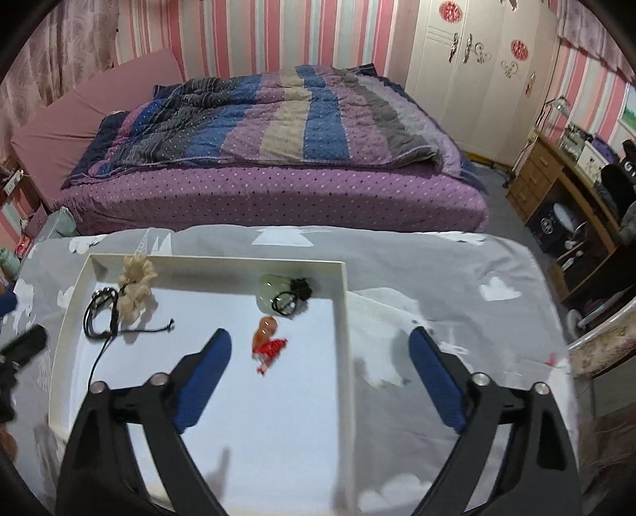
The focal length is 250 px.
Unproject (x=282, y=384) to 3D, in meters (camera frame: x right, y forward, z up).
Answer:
(-0.032, 0.194, -0.109)

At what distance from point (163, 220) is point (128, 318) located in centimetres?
81.3

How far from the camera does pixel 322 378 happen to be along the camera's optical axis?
0.655 feet

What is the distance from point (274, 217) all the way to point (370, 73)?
6.695 ft

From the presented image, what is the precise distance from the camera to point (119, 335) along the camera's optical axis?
0.196m

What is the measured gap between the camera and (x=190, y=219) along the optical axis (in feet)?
2.818

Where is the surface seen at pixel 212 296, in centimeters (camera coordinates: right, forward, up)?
(-11.1, 23.7, -3.7)

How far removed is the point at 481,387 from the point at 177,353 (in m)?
0.242

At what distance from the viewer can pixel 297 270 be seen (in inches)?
9.28

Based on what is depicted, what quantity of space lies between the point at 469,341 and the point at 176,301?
0.319 metres

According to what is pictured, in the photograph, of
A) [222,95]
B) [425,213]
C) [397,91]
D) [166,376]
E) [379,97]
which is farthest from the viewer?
[397,91]

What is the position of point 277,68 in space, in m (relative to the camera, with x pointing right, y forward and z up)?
(-0.409, 1.869, 1.931)

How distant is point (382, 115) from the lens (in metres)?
1.038

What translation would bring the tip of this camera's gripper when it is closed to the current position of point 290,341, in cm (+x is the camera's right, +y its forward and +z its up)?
(-2.7, 8.9, -3.8)

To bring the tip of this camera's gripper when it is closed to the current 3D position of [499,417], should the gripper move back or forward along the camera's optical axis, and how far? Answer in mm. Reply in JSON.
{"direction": "back", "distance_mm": 81}

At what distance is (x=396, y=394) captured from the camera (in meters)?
0.191

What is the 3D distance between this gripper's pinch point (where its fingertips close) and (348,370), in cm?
7.4

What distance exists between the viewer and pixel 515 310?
0.242 m

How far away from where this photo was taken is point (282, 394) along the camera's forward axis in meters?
0.189

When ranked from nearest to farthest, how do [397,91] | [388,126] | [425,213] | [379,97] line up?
[425,213] → [388,126] → [379,97] → [397,91]

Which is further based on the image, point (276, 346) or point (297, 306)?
point (297, 306)

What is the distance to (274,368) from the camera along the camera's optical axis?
0.202 meters

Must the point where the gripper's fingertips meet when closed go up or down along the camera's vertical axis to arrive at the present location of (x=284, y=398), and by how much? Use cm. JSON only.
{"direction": "down", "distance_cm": 8.3}

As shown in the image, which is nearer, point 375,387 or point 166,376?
point 166,376

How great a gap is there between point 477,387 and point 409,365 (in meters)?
0.155

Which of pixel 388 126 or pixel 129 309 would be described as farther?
pixel 388 126

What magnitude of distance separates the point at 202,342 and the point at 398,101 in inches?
64.32
